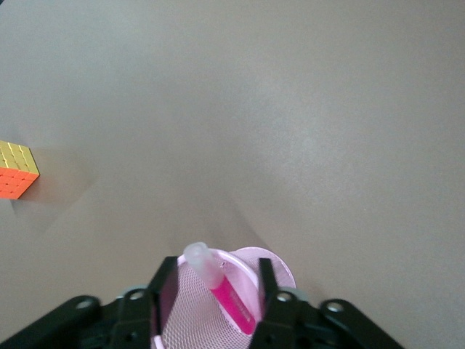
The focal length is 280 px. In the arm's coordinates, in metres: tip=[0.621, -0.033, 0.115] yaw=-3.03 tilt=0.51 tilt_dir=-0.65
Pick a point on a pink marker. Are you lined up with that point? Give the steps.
Pink marker: pixel (199, 257)
Where the gripper would land: (251, 275)
Error right in the image ~ -0.012 m
Error up in the image ~ 0.015 m
Image right, in the arm's axes = (cos(yaw), sin(yaw)) = (cos(-3.03), sin(-3.03)) = (-0.994, -0.111)
Image up, in the arm's axes = (-sin(yaw), cos(yaw)) = (0.111, -0.994)
Move = error right * image right + error up * image up = -0.012 * (-0.994, -0.111) + 0.015 * (0.111, -0.994) = (0.014, -0.014) m
Goal = tip + move = (0.621, -0.033) + (0.014, -0.014) = (0.635, -0.047) m
Distance to move = sqrt(0.014**2 + (-0.014)**2) = 0.01980 m
Lined up (within 0.02 m)? 0.01980 < 0.02, so yes
